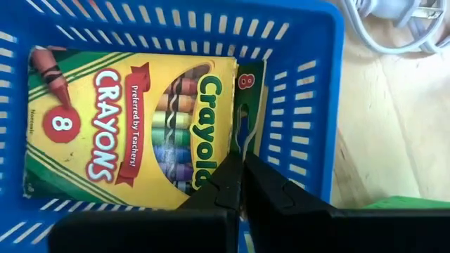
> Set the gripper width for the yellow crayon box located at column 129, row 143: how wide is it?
about 9.3 cm
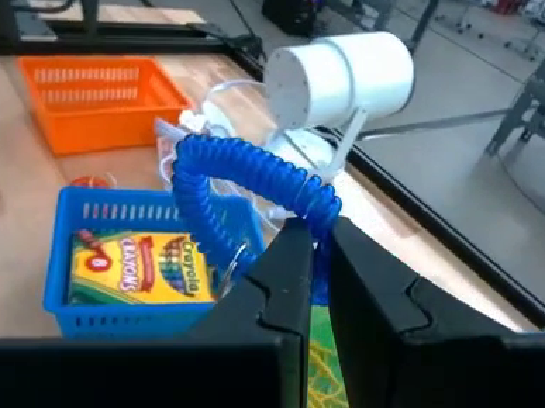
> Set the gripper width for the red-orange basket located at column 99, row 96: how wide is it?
about 15.1 cm
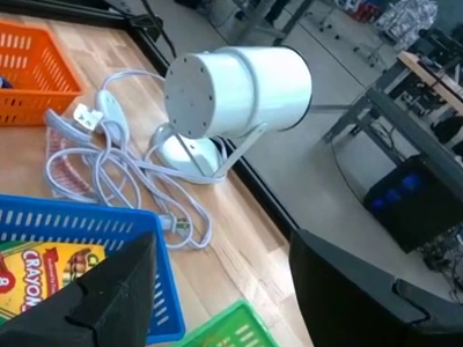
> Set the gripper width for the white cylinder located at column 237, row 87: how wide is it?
about 9.5 cm
